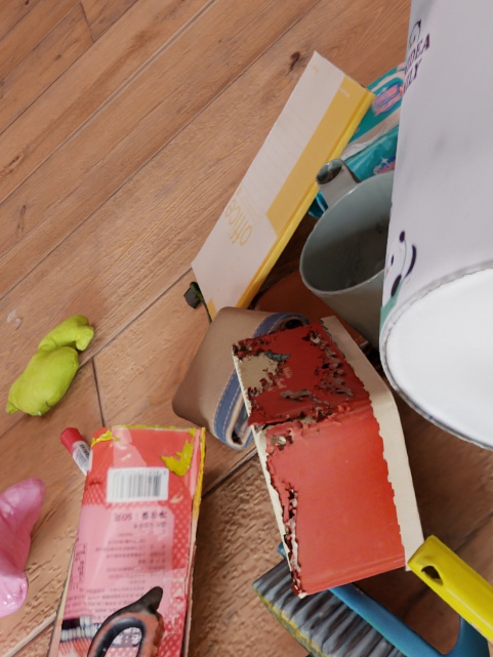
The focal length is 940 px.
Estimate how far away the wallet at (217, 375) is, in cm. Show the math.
Edges: (292, 313), (229, 447)
True size ≈ 9.7 cm
Size in pixels = √((292 − 229)² + (447 − 313)²) = 148 px
Depth = focal length × true size / size in pixels = 940 × 9.7 / 148 = 61.6 cm
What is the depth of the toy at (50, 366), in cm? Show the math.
Edges: (85, 317), (22, 413)
True size ≈ 10.3 cm
Size in pixels = √((85 − 22)² + (413 − 317)²) = 115 px
Depth = focal length × true size / size in pixels = 940 × 10.3 / 115 = 84.2 cm
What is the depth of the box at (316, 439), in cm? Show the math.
Edges: (299, 325), (366, 577)
True size ≈ 13.0 cm
Size in pixels = √((366 − 299)² + (577 − 325)²) = 261 px
Depth = focal length × true size / size in pixels = 940 × 13.0 / 261 = 46.8 cm
